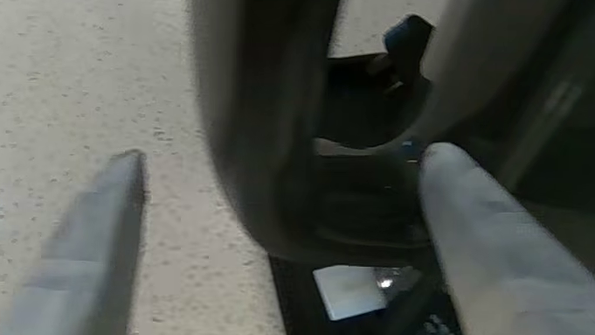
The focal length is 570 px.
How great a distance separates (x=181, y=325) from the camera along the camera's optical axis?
9.11 inches

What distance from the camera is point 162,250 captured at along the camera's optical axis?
25.1 centimetres

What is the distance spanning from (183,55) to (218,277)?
0.461 ft

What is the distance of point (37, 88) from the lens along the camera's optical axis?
0.994ft

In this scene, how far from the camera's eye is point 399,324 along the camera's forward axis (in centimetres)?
21.5

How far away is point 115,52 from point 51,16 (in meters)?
0.055

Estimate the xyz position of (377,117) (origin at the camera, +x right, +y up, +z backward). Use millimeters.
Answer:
(41, 26, -307)

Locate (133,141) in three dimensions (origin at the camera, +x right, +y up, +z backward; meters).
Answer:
(-0.085, 0.013, -0.286)

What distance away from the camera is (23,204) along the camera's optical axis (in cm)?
26.0

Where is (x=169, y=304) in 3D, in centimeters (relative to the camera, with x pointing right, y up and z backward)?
(-5.6, -5.9, -23.6)

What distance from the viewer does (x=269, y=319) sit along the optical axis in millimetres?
235

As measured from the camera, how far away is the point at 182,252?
25.1 cm

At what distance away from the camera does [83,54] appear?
32.0cm

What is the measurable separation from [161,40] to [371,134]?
134 millimetres

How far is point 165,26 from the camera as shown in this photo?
33.8cm
